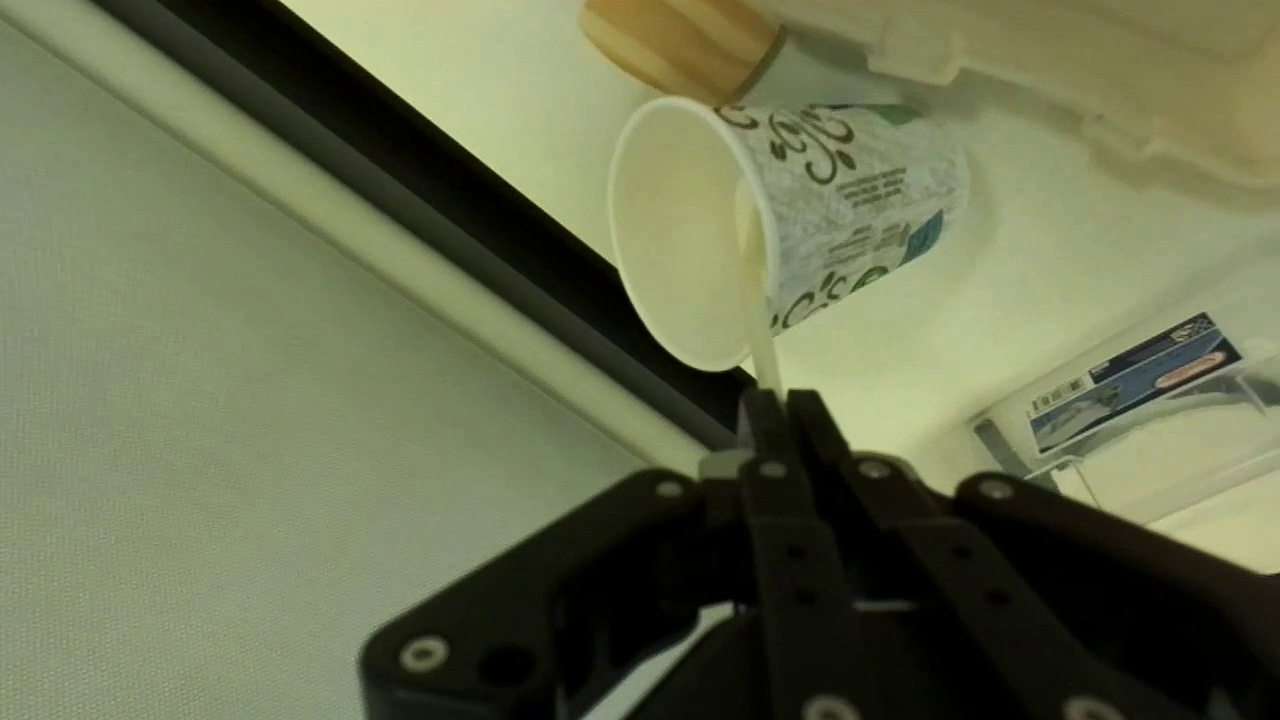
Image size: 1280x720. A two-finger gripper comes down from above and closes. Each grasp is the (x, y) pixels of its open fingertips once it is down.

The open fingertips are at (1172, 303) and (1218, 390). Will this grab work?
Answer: Yes

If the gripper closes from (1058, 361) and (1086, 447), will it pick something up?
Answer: Yes

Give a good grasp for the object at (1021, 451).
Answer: [[1041, 369], [1125, 427]]

